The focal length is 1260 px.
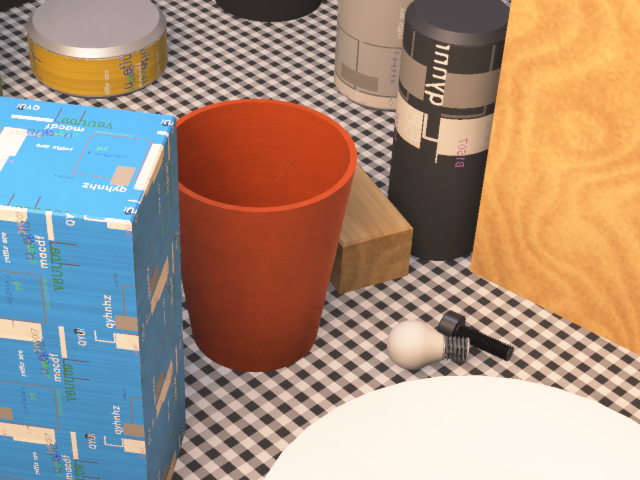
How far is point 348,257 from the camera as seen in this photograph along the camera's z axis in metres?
0.616

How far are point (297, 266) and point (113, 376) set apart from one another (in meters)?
0.120

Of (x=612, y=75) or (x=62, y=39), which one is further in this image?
(x=62, y=39)

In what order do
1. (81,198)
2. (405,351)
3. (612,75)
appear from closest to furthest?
(81,198)
(612,75)
(405,351)

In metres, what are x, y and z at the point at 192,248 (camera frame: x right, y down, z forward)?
(-0.055, 0.004, 0.540)

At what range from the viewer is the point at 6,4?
1218 millimetres

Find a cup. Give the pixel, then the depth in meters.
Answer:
[254, 251], 0.527 meters

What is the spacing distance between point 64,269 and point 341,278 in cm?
22.6

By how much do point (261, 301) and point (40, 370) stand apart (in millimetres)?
126

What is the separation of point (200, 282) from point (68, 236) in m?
0.149

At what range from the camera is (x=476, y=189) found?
62.7 centimetres

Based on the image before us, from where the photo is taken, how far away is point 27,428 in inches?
18.47

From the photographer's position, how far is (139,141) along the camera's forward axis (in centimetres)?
43.8

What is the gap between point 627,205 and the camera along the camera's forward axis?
56.7cm

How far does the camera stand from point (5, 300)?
0.430 m

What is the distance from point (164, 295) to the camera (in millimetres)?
470

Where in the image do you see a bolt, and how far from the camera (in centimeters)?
(476,339), 59.5 centimeters

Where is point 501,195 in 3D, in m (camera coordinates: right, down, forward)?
(0.088, -0.022, 0.611)

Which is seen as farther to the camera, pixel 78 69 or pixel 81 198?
pixel 78 69
